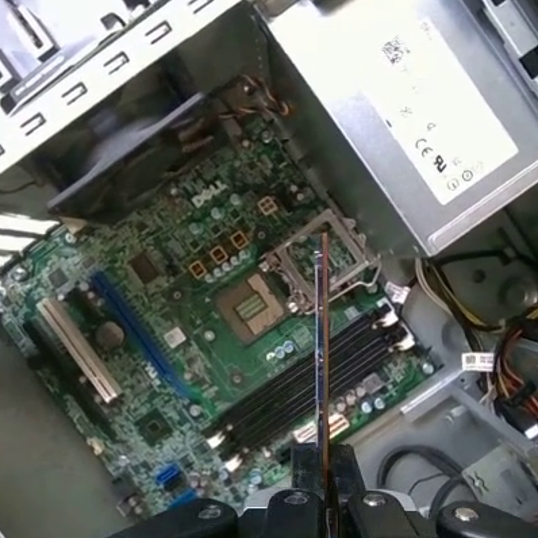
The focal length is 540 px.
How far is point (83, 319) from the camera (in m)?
0.386
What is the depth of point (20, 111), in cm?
22.6
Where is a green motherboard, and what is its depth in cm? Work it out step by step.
Pixel: (175, 294)
Endpoints: (71, 420), (311, 260)
Size in the image = √((311 - 71)² + (420 - 260)²) = 288 px
True size ≈ 21.1 cm
Distance from the camera = focal length · true size / size in the image = 540 · 21.1 / 288 = 39.6 cm
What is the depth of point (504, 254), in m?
0.390
